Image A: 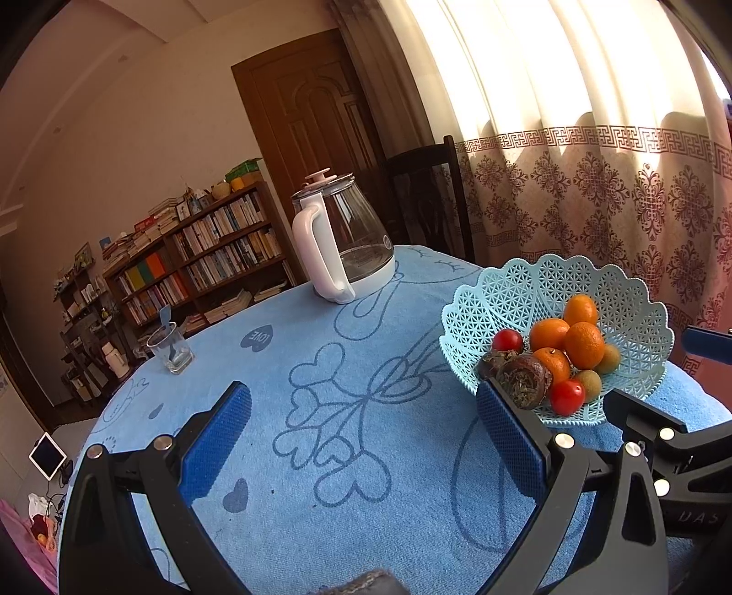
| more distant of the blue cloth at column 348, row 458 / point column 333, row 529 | The blue cloth at column 348, row 458. |
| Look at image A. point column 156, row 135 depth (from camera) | 56.6 inches. |
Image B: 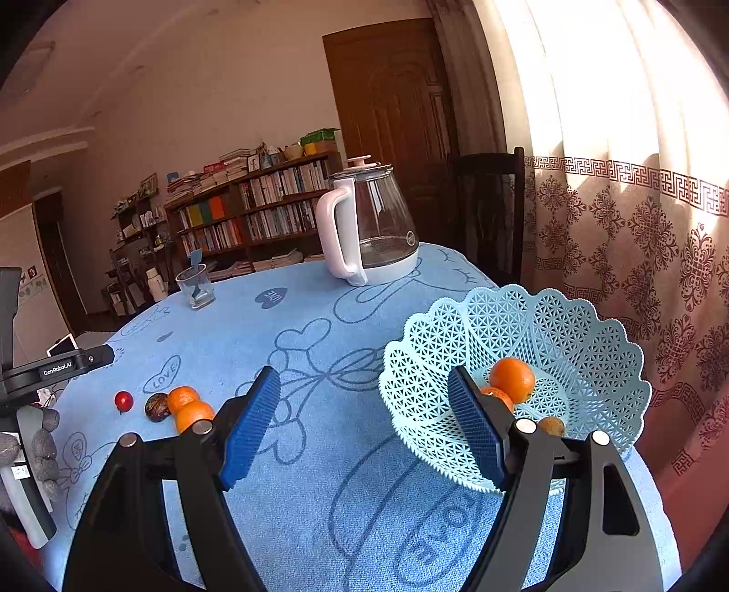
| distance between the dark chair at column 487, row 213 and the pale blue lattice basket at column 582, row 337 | 42.7 inches. |
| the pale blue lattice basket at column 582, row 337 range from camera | 7.9 inches. |
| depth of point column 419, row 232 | 79.1 inches. |
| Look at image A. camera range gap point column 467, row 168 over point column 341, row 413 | 31.4 inches. |
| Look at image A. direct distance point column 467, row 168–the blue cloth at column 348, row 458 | 46.6 inches. |
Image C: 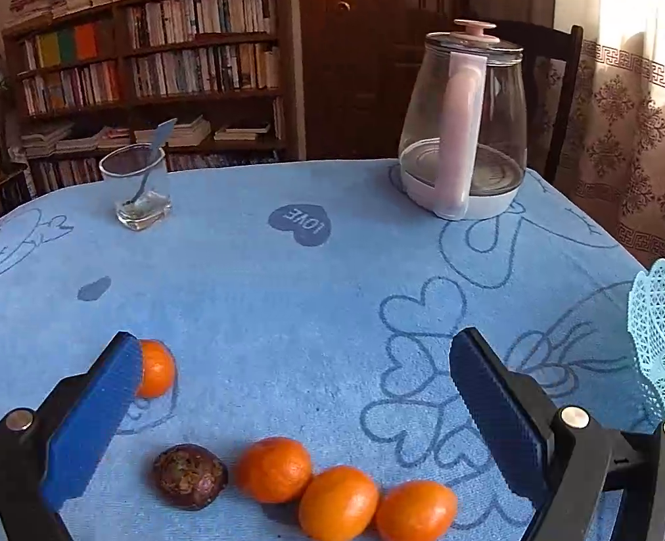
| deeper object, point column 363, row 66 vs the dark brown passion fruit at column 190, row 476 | Point column 363, row 66. |
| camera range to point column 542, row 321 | 11.8 inches. |
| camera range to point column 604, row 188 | 37.8 inches. |
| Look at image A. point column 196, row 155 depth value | 62.2 inches. |
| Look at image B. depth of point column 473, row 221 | 49.6 inches. |
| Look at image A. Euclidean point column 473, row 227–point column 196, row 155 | 74.8 inches. |
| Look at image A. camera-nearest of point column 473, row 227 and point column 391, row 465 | Point column 391, row 465. |
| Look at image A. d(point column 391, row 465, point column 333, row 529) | 2.7 inches. |
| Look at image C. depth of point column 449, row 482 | 8.1 inches. |
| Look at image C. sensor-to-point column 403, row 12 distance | 63.9 inches. |
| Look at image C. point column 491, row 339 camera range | 11.4 inches. |
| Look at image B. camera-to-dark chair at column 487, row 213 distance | 44.6 inches. |
